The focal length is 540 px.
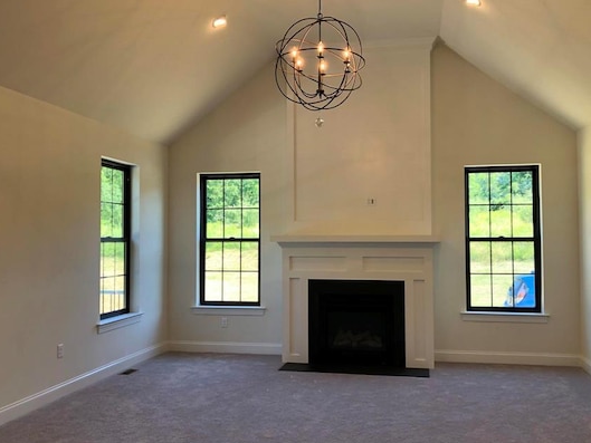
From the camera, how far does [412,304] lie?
5.50 metres

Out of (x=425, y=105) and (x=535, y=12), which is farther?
(x=425, y=105)

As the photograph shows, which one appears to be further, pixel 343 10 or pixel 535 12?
pixel 343 10

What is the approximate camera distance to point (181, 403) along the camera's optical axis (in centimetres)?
433

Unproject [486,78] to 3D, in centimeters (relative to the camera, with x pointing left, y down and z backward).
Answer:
(-205, -153, -578)

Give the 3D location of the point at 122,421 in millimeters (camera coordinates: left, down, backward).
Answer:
(1261, 1456, -3923)

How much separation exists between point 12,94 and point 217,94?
2.43 meters

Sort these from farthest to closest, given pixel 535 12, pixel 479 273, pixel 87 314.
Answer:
pixel 479 273, pixel 87 314, pixel 535 12

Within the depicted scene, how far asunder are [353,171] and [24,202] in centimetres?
319

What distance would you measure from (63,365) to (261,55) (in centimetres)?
369

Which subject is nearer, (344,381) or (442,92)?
(344,381)

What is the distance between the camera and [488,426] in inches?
148

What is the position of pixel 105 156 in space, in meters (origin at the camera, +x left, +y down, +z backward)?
(1.83, -0.62, -5.19)

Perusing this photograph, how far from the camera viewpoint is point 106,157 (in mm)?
5226

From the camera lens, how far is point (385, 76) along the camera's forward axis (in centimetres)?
579

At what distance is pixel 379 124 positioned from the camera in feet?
18.9

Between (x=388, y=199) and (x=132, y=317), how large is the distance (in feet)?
9.68

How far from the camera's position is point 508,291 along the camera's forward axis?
227 inches

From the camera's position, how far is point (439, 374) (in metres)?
5.22

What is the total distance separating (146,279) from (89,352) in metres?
1.21

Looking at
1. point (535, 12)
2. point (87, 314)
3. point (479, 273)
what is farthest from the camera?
point (479, 273)

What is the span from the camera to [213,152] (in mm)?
6349

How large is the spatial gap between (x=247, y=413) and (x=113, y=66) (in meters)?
3.00
